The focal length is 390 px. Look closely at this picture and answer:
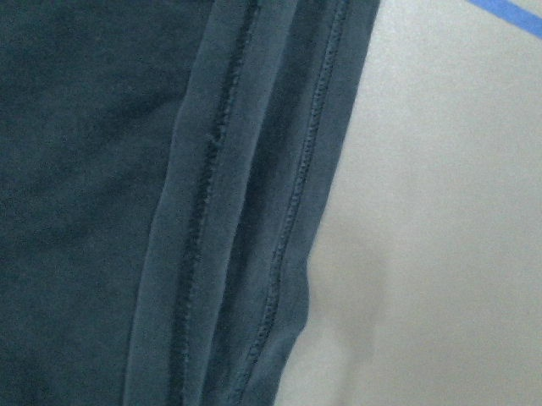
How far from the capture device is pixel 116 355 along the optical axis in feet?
0.487

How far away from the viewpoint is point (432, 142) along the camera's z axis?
18.4 cm

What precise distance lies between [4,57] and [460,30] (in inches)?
7.67

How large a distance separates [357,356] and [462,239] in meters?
0.075

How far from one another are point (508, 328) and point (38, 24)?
245 millimetres

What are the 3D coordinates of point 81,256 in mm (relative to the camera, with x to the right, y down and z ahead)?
(-71, 21, 146)

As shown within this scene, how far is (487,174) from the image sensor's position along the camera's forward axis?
7.53 inches

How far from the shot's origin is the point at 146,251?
0.150 m

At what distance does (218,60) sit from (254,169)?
4.5 cm

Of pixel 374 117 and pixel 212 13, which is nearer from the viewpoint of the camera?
pixel 212 13

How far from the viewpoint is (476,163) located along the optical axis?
0.622ft

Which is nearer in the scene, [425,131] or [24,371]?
[24,371]

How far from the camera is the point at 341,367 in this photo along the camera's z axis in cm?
17.4

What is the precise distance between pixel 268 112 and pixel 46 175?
0.287 ft

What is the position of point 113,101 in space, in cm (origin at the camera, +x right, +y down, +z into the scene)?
(-6.0, -3.8, 14.8)

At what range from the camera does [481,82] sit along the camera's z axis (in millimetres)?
190

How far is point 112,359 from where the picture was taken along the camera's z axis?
14.8 cm

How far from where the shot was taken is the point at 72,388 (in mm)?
145

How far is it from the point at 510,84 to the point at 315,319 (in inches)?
5.90

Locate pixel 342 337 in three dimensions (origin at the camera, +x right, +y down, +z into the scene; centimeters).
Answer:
(3.1, 6.1, 17.4)

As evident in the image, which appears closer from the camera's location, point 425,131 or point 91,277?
point 91,277
